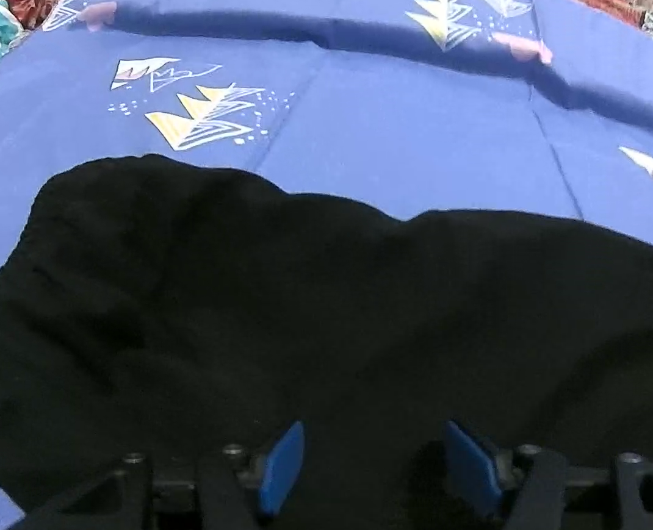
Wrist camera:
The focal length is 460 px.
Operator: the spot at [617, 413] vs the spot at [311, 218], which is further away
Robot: the spot at [311, 218]
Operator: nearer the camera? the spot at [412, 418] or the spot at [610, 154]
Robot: the spot at [412, 418]
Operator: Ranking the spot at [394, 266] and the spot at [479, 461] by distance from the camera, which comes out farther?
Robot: the spot at [394, 266]
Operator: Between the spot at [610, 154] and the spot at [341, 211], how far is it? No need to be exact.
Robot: 14 in
